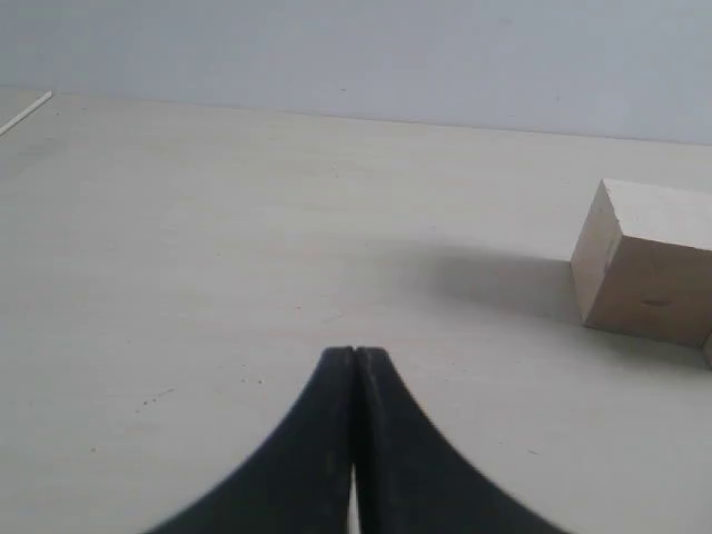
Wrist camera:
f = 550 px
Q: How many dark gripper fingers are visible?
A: Two fingers
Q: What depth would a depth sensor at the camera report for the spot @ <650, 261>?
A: approximately 13.8 in
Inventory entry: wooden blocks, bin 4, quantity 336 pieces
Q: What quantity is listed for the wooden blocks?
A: The listed quantity is 336 pieces.
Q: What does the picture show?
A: A dark gripper points over a pale, lightly marked tabletop with a light wooden block-like object at the right and a plain pale wall behind.
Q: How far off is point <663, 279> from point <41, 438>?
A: approximately 14.9 in
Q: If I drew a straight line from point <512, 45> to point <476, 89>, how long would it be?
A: approximately 2.3 in
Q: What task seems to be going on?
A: The gripper is over a mostly empty table and holds nothing, so no specific task is clear.
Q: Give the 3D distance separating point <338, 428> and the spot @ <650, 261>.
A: approximately 12.9 in
